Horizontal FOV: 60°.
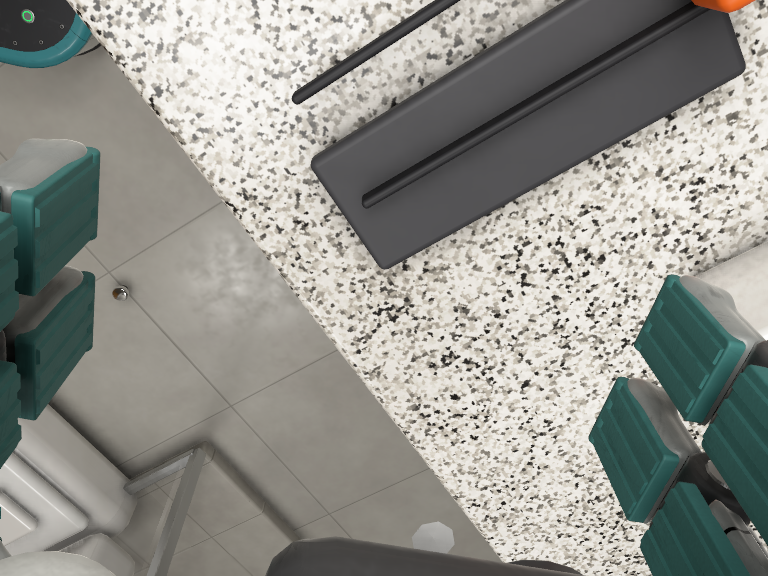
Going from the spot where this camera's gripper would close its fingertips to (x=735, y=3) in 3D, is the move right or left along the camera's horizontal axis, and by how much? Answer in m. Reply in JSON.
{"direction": "right", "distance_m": 0.187}

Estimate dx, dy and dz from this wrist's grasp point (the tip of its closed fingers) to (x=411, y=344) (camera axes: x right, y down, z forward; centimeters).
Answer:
(2.5, 4.3, 41.4)

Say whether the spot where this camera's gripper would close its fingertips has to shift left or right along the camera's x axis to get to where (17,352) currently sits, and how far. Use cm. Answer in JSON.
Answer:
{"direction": "left", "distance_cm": 6.4}

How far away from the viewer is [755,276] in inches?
19.33

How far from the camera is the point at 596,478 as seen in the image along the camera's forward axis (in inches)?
25.06

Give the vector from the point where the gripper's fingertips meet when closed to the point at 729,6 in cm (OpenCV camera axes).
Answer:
(18.4, -15.3, 20.4)

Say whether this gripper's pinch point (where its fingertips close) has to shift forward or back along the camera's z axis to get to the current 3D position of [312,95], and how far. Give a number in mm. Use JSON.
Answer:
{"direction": "forward", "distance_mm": 274}

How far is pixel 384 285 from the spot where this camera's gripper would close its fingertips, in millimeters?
387

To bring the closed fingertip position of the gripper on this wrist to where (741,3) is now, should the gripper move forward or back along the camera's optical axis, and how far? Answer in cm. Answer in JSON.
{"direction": "forward", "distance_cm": 20.2}

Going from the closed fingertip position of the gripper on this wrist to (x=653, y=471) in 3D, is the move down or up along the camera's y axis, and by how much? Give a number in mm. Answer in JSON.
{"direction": "down", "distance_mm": 33}

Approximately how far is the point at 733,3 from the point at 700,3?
1.20 inches

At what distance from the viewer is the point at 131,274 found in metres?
1.528

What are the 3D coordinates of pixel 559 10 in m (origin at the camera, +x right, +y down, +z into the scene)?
(0.109, -0.172, 0.416)

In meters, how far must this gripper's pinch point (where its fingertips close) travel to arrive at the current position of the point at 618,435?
0.063

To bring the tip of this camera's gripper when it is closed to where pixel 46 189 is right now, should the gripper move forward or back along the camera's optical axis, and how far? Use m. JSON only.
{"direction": "back", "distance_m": 0.038}

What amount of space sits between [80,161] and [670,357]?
0.402ft

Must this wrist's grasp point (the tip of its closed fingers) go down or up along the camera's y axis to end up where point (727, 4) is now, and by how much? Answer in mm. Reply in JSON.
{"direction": "up", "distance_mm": 154}

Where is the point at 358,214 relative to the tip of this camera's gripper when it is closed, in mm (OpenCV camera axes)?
(-16, -57, 328)

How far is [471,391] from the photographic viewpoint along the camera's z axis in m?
0.587
